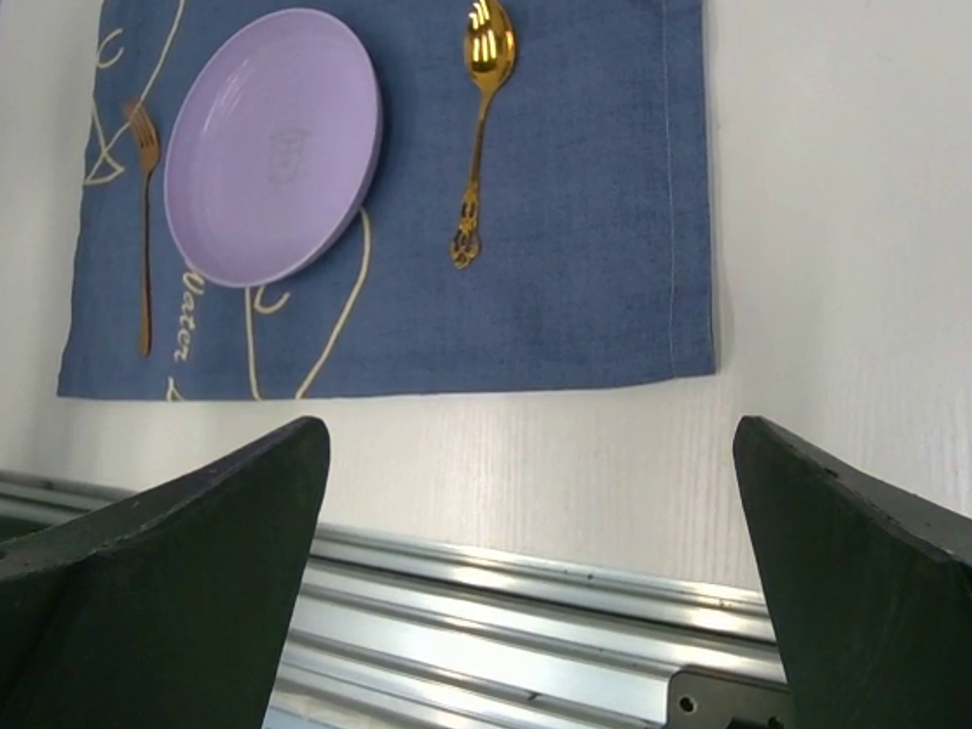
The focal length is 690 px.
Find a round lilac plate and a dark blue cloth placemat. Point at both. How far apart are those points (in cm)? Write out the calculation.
Round lilac plate: pixel (273, 150), depth: about 49.5 cm
Dark blue cloth placemat: pixel (587, 293), depth: about 37.6 cm
Offset in the image plane: about 24.8 cm
Depth offset = 49.5 - 37.6 = 11.9 cm
Total distance = sqrt(offset in the image plane^2 + depth offset^2) = sqrt(24.8^2 + 11.9^2) = 27.5 cm
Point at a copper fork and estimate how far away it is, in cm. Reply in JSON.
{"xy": [140, 121], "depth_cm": 57.1}
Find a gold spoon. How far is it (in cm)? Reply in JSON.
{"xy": [489, 37], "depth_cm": 41.3}
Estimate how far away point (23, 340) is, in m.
0.607
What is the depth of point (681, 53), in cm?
37.0
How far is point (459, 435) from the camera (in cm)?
40.1
